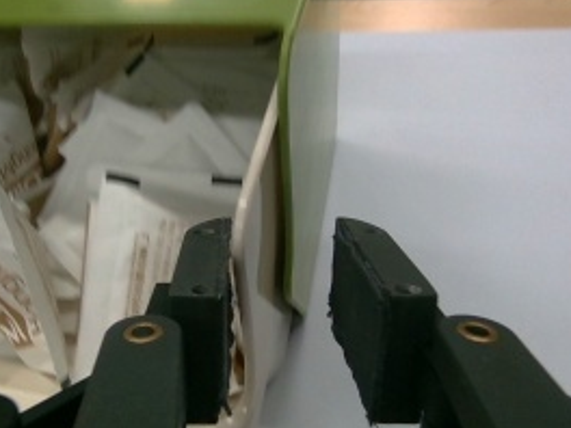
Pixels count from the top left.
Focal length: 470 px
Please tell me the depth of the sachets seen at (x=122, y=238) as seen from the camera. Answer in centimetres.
13.0
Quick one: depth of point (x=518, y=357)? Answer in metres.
0.067
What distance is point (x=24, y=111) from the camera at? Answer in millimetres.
173
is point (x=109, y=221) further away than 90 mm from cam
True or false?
True
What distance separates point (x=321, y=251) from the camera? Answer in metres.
0.222
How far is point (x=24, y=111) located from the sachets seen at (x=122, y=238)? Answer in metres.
0.082
